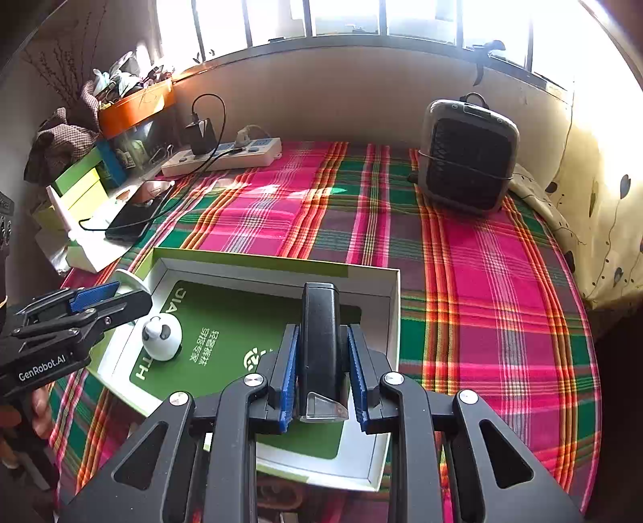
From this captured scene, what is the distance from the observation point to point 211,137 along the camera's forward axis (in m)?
0.396

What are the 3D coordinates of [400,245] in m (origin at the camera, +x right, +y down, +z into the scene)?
(0.080, -0.025, 0.239)

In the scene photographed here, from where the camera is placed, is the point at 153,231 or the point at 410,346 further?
the point at 153,231

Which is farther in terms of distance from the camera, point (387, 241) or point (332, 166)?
point (332, 166)

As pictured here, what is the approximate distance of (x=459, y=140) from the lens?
0.210m

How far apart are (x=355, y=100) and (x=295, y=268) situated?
0.380 m

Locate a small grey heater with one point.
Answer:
(468,157)

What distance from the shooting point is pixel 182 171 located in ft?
1.321

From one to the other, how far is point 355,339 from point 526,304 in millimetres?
202

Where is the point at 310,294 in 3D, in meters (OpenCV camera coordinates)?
(-0.005, 0.012, 0.118)

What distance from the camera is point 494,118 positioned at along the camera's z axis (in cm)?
17.5

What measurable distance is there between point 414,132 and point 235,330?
44.1 centimetres

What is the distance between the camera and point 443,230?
247mm

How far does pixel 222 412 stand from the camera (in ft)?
0.198

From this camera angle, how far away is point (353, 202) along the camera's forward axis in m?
0.287

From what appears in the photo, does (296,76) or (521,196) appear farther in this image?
(296,76)

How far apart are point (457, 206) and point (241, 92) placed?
0.491 metres

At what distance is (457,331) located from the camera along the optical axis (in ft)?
0.569
